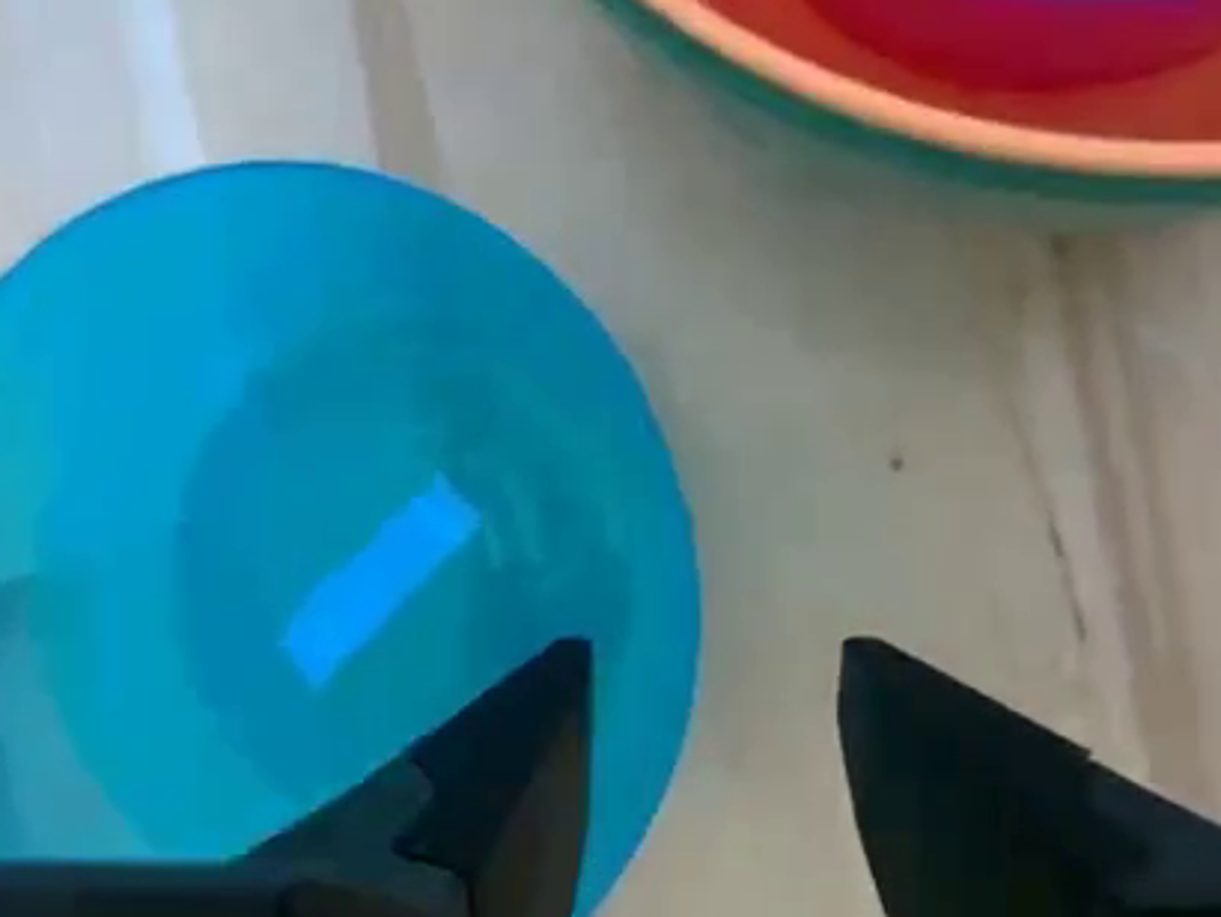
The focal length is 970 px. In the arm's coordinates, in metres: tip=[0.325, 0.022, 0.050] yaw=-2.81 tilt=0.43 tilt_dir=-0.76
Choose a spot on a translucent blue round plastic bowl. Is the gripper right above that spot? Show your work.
Translucent blue round plastic bowl: pixel (284, 480)
Where the gripper would land: (765, 641)
Offset right in the image ≈ -0.083 m
Offset up in the image ≈ 0.029 m
Image right, in the arm's axes = (cos(yaw), sin(yaw)) = (cos(-2.81), sin(-2.81)) = (-0.946, -0.326)
Image up, in the arm's axes = (-sin(yaw), cos(yaw)) = (0.326, -0.946)
Move = offset right · image right + offset up · image up = -0.083 · (-0.946, -0.326) + 0.029 · (0.326, -0.946) = (0.088, 0.000) m
New position = tip + move = (0.325, 0.022) + (0.088, 0.000) = (0.413, 0.022) m
Distance to move = √(0.088² + 0.000²) = 0.088 m
Lined up (within 0.02 m)? 0.088 ≥ 0.02, so no
